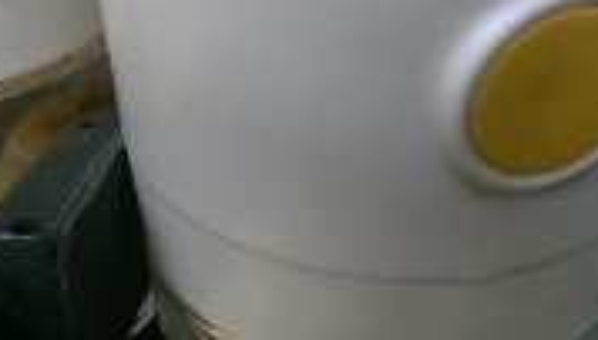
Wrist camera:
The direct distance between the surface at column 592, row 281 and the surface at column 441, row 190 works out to 2 cm.
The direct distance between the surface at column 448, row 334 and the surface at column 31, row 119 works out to 8 cm.
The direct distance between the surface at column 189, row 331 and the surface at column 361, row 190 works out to 3 cm.
